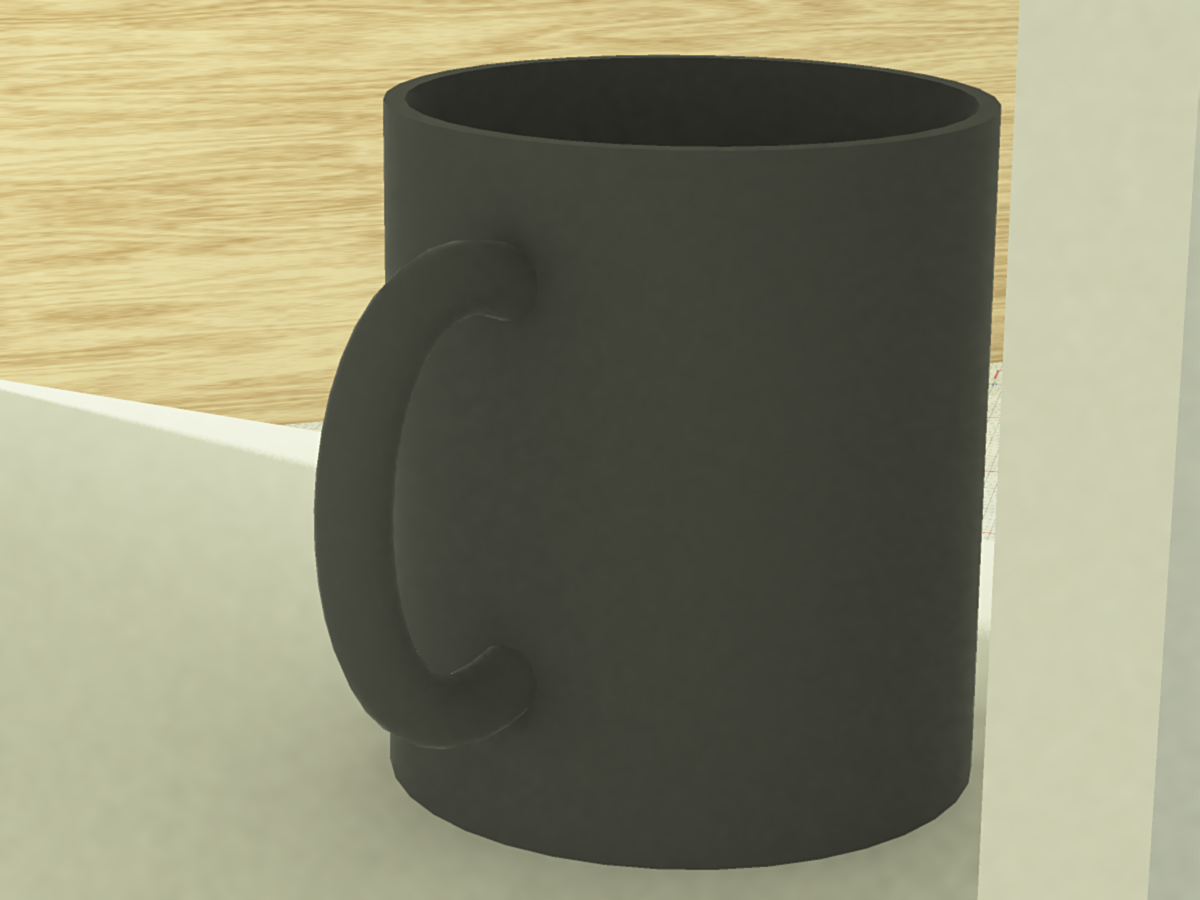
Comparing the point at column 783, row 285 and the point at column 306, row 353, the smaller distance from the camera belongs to the point at column 783, row 285.
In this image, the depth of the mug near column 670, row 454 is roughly 0.387 meters.
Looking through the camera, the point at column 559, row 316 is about 0.385 meters away.
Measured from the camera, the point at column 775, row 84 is 0.455 meters away.
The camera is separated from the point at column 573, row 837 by 0.404 meters.
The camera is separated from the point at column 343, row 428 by 0.364 meters.
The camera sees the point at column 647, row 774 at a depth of 0.399 meters.
